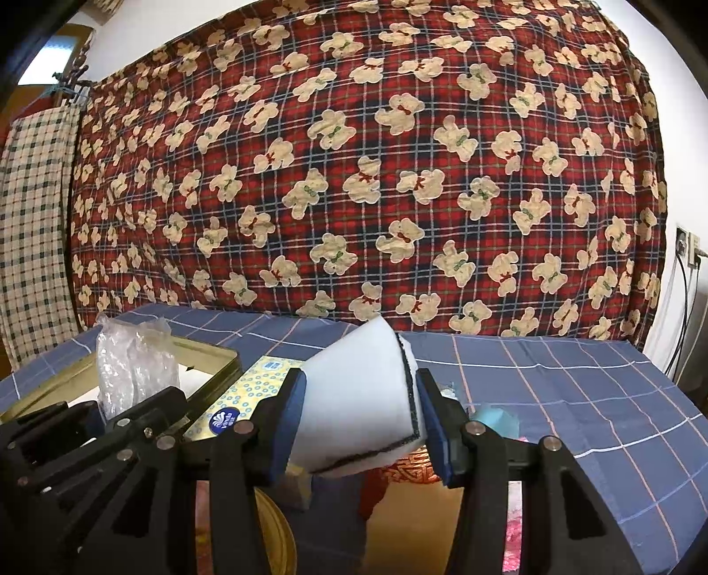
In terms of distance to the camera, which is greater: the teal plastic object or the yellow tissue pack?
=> yellow tissue pack
